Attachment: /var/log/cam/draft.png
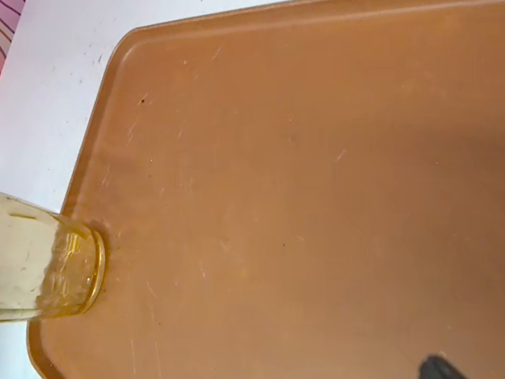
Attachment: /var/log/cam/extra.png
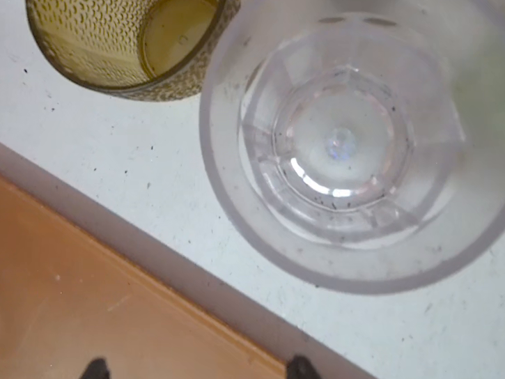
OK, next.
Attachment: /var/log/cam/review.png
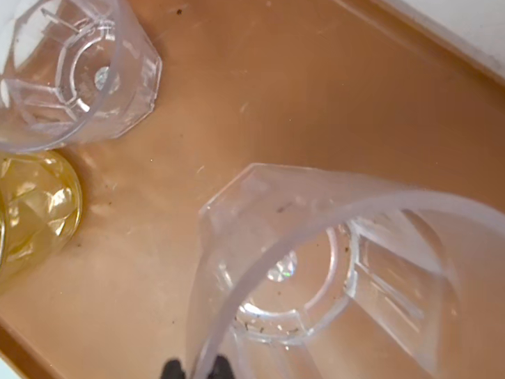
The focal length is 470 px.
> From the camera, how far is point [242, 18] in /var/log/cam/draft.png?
30.5 centimeters.
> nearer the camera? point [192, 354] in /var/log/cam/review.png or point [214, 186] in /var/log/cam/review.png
Closer: point [192, 354] in /var/log/cam/review.png
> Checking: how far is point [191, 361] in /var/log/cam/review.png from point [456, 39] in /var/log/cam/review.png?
roughly 21.8 centimeters
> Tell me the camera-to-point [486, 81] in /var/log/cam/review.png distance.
Point [486, 81] in /var/log/cam/review.png sits about 24.6 centimeters away.
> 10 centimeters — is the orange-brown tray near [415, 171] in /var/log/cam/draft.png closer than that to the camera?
no
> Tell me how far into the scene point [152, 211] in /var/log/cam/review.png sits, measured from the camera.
It's roughly 26.4 centimeters from the lens.
